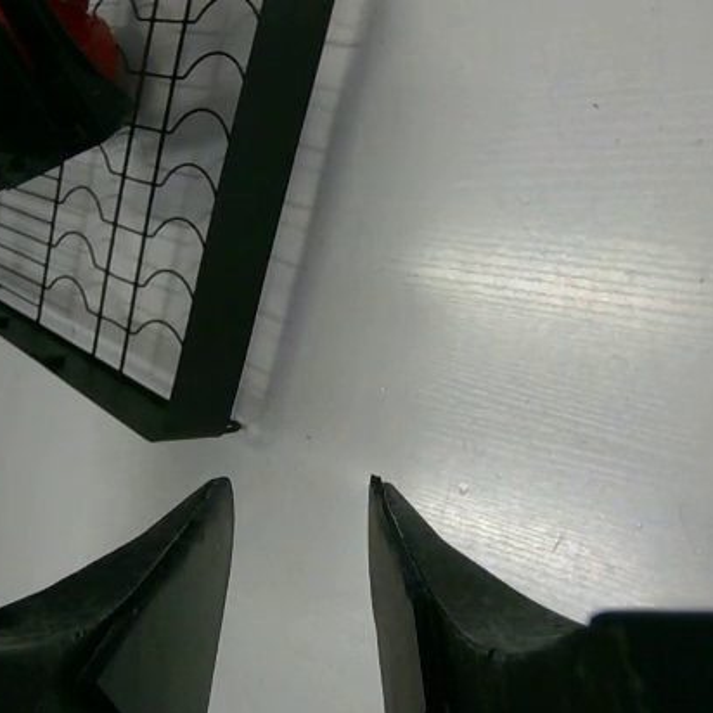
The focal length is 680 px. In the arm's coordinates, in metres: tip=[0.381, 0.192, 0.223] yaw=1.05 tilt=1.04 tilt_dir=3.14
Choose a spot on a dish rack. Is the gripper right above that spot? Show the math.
Dish rack: at (118, 267)
Where the gripper would land: (610, 444)
Offset right in the image ≈ -0.344 m
Offset up in the image ≈ 0.117 m
Image right, in the arm's axes = (cos(yaw), sin(yaw)) = (cos(1.05), sin(1.05)) = (0.498, 0.867)
Image up, in the arm's axes = (-sin(yaw), cos(yaw)) = (-0.867, 0.498)
Move = offset right * image right + offset up * image up = -0.344 * (0.498, 0.867) + 0.117 * (-0.867, 0.498) = (-0.273, -0.240) m
New position = tip + move = (0.381, 0.192) + (-0.273, -0.240) = (0.108, -0.048) m
Distance to move = sqrt((-0.273)^2 + (-0.240)^2) = 0.363 m
Lined up (within 0.02 m)? 0.363 >= 0.02, so no
